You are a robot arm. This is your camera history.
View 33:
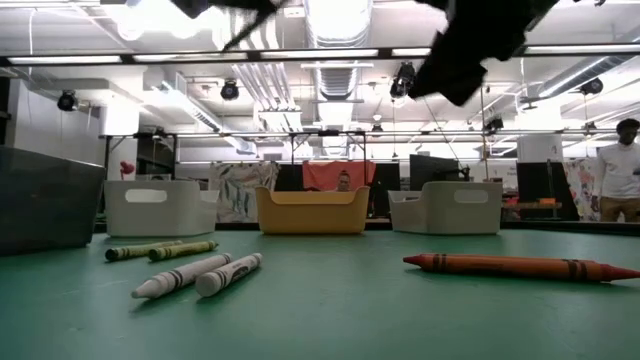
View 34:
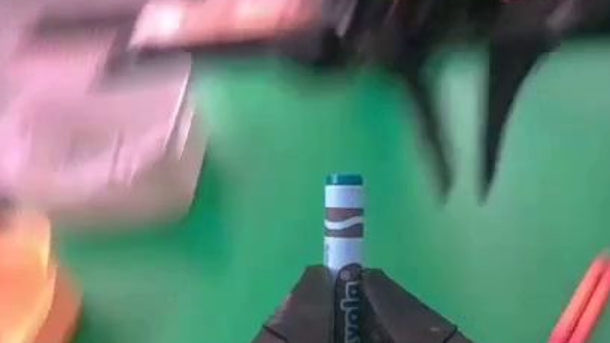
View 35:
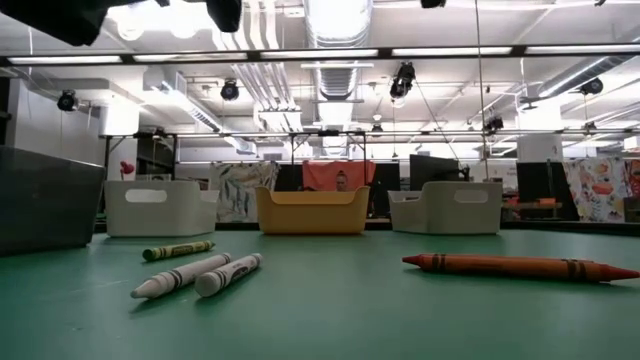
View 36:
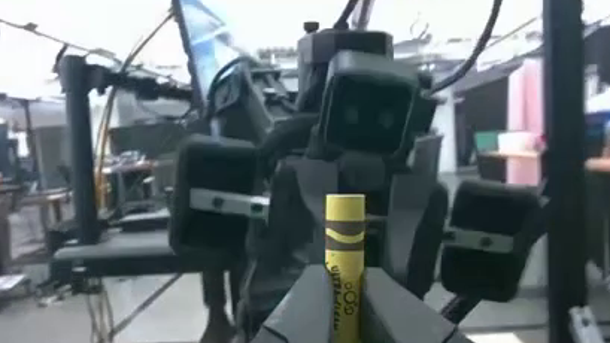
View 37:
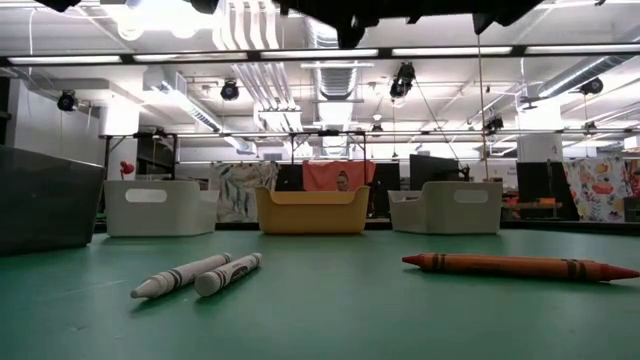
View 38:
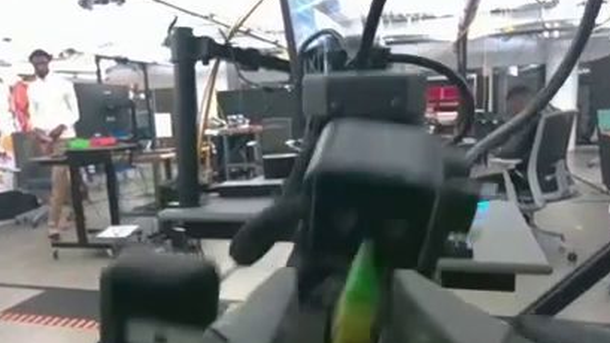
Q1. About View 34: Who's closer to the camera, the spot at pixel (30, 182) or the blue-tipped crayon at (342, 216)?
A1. I'd say the blue-tipped crayon at (342, 216).

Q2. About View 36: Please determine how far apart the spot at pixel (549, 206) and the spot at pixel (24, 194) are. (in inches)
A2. Roughly 176.6 inches in a straight line.

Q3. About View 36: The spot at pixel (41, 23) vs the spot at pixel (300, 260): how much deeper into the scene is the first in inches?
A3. I'd say 150.1 inches.

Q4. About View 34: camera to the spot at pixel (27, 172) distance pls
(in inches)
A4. Estimated at 19.5 inches.

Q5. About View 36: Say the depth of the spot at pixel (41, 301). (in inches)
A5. The spot at pixel (41, 301) sits about 148.3 inches away.

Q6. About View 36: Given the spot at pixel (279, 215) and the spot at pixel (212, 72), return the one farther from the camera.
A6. the spot at pixel (212, 72)

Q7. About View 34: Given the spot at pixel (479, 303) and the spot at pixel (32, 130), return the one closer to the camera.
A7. the spot at pixel (479, 303)

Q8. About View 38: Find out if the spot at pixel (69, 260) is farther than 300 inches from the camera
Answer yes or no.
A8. No.

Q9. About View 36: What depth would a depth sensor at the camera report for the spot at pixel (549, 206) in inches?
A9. 21.8 inches from the camera.

